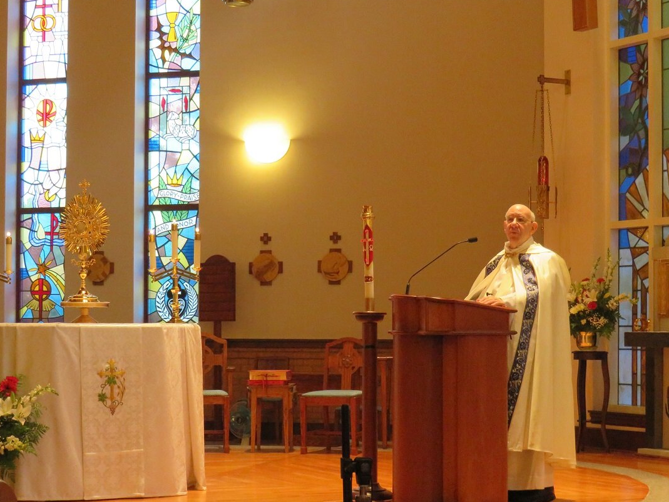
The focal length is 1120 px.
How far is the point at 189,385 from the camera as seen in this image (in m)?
5.98

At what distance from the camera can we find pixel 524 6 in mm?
9439

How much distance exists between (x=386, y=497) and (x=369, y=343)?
0.76m

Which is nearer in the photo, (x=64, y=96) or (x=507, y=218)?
(x=507, y=218)

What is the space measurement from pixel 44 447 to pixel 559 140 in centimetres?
514

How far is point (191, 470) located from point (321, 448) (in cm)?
275

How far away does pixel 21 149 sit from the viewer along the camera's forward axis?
10.9 m

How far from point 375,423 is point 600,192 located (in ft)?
13.8

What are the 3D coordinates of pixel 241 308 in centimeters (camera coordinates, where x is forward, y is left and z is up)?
(995, 83, -52)

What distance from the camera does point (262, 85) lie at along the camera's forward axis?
10.0m

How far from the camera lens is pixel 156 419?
18.8ft

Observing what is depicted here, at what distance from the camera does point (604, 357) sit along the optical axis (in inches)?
323

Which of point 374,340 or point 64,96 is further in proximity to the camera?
point 64,96

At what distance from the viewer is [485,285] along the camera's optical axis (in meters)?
5.73

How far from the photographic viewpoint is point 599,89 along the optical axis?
8.74 m

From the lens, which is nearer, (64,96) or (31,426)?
(31,426)

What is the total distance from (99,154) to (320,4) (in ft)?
8.18

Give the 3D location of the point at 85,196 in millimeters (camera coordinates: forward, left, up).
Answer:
(6392, 1427, 310)

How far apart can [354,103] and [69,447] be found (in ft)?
16.6

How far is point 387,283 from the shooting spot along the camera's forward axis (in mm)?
9628

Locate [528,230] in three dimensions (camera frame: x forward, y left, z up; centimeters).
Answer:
(563, -98, 11)
